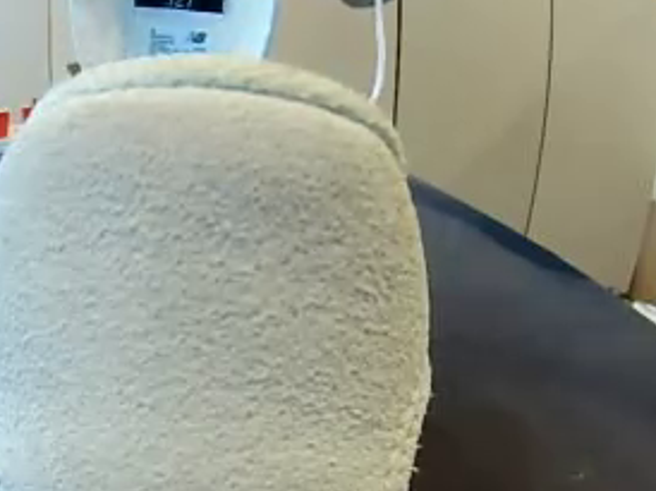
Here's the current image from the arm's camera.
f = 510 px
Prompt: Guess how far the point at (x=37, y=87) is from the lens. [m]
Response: 2.087 meters

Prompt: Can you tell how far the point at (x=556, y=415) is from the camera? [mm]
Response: 219 millimeters

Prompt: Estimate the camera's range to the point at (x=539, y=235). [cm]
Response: 255.1 centimeters

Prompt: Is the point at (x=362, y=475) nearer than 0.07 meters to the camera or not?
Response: yes

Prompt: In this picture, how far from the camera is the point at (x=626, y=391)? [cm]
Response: 25.0 centimeters

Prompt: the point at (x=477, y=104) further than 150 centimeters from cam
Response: yes

